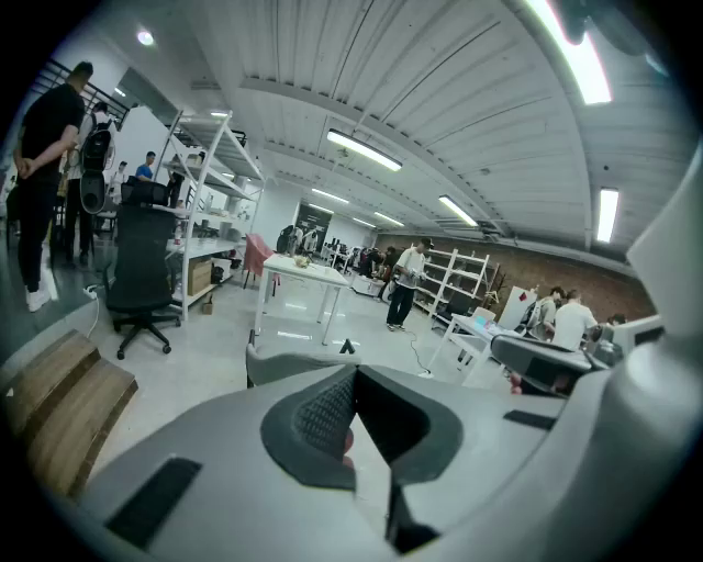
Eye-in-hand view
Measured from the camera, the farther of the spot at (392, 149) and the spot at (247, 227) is the spot at (247, 227).
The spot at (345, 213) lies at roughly 5.4 meters from the camera.
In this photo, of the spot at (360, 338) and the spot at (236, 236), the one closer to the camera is the spot at (360, 338).
